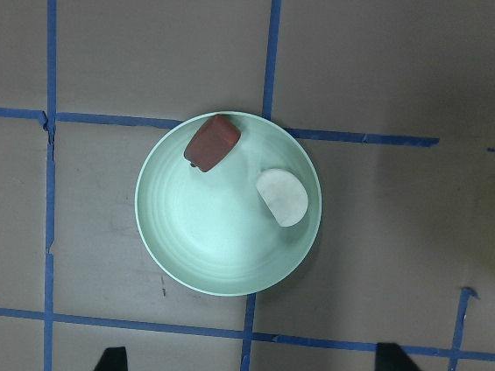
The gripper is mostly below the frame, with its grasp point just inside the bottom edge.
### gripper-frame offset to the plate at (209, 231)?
Left: 2.3 cm; up: 0.1 cm; forward: 30.1 cm

